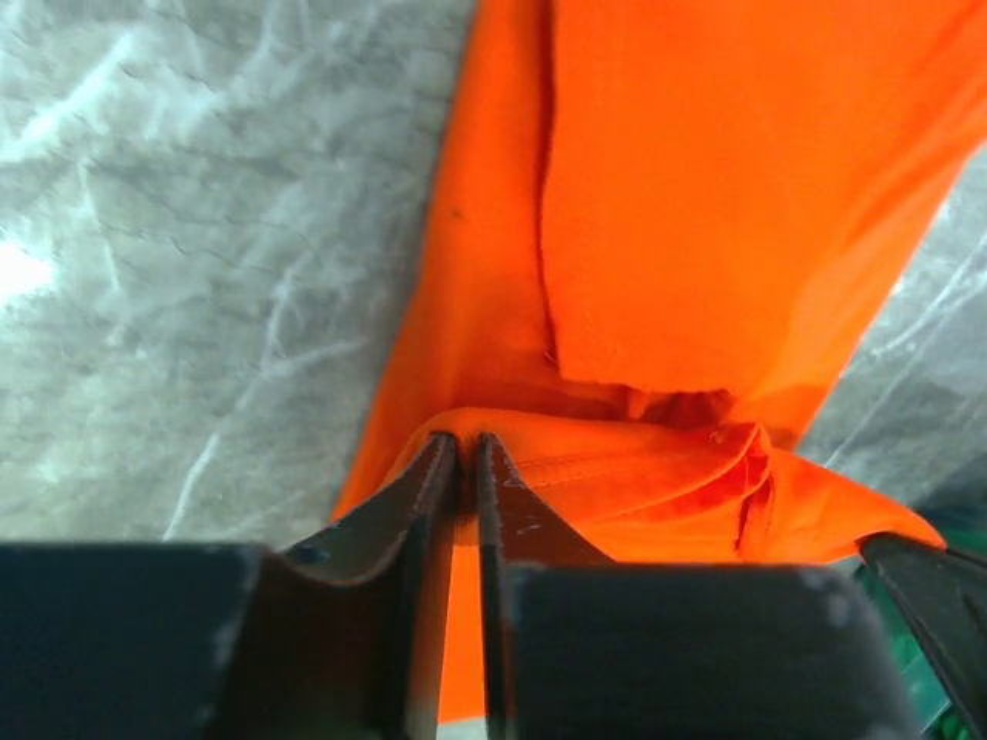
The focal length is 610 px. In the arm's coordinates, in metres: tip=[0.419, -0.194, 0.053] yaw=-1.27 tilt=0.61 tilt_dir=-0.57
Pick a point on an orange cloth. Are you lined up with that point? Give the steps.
Orange cloth: pixel (690, 191)
Going straight down, the gripper lands at: (426, 395)
Offset right in the image ≈ 0.082 m
Offset up in the image ≈ 0.050 m
Image right, in the arm's axes = (cos(yaw), sin(yaw)) = (cos(-1.27), sin(-1.27)) = (0.296, -0.955)
Image up, in the arm's axes = (-sin(yaw), cos(yaw)) = (0.955, 0.296)
Move = offset right · image right + offset up · image up = 0.082 · (0.296, -0.955) + 0.050 · (0.955, 0.296) = (0.072, -0.064) m
Target = tip + move = (0.419, -0.194) + (0.072, -0.064) = (0.491, -0.258) m
Distance to move = √(0.072² + (-0.064)²) = 0.096 m
Lined up (within 0.02 m)? 0.096 ≥ 0.02, so no
